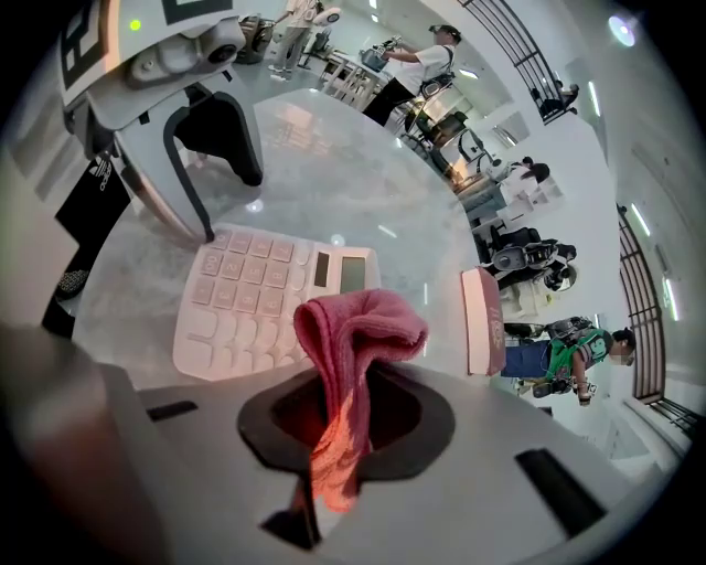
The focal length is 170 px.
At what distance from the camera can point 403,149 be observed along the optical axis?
0.387 m

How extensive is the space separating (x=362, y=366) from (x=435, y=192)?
18.41 inches

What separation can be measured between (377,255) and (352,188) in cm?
10.6

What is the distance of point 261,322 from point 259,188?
13.8 centimetres

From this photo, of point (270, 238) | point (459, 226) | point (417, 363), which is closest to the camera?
point (270, 238)

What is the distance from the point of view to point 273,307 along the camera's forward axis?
0.113 meters

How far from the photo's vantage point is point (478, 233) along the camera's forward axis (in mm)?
2715

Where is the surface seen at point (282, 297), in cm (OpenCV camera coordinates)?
(-5.2, 1.6, 11.8)

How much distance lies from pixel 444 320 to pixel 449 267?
0.117 metres

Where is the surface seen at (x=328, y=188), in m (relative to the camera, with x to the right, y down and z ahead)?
(-0.032, -0.113, 0.199)

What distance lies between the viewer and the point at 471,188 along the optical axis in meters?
2.688

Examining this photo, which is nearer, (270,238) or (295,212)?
(270,238)

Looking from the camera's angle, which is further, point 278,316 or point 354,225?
point 354,225

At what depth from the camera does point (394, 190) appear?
0.927 feet

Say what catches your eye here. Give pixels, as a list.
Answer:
- cloth (359, 321)

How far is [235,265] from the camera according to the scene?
108 millimetres

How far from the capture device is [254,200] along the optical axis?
0.145 meters

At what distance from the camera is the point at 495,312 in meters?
0.297
